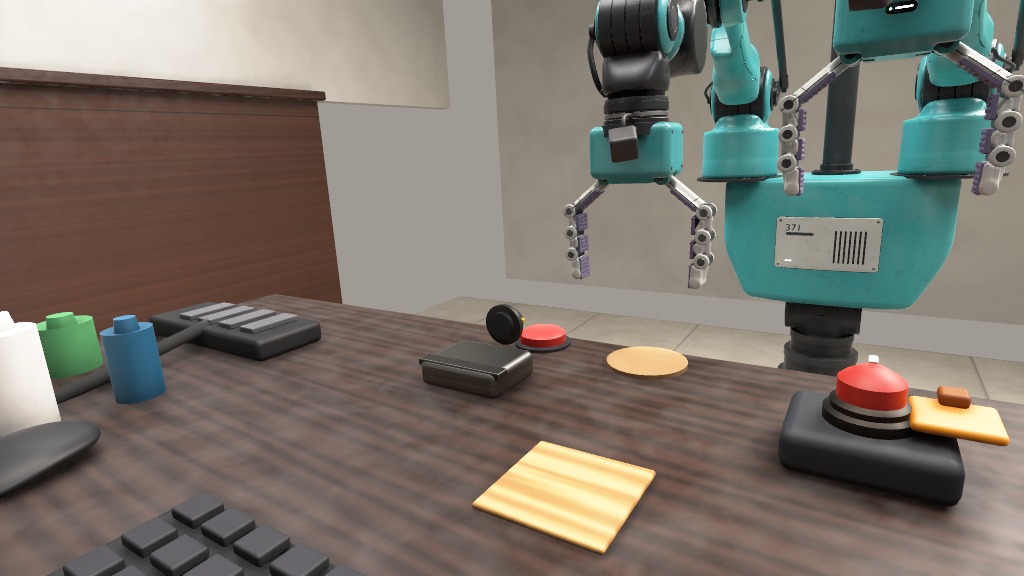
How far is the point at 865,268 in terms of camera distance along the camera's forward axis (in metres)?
1.05

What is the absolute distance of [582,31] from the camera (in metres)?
3.76

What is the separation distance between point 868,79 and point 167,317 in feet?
11.28

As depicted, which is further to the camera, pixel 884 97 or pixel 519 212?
pixel 519 212

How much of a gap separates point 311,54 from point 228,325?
2254mm

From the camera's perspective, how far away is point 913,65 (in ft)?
9.41

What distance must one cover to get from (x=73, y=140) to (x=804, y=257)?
7.147 ft

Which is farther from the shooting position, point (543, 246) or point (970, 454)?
point (543, 246)

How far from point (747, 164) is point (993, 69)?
744 mm

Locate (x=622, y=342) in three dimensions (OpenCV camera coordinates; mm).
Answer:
(578, 285, 2919)

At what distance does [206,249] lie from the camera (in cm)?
222.2

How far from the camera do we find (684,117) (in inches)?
138.93

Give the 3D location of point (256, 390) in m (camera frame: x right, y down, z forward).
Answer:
(-0.283, 0.114, 0.618)

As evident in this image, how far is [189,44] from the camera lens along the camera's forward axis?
2150 millimetres

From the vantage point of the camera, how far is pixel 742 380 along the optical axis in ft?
1.90

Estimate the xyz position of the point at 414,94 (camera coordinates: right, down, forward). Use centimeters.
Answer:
(-56.0, -111.1, 320.4)

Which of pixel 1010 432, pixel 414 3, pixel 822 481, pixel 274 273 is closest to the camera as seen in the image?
pixel 822 481

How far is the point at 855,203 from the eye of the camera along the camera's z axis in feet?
3.40

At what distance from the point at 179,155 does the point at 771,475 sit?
7.601 ft

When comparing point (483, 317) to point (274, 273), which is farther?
point (483, 317)

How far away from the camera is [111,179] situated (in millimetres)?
1925

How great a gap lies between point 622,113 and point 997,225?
10.818 feet

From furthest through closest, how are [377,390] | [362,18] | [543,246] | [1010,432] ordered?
[543,246]
[362,18]
[377,390]
[1010,432]
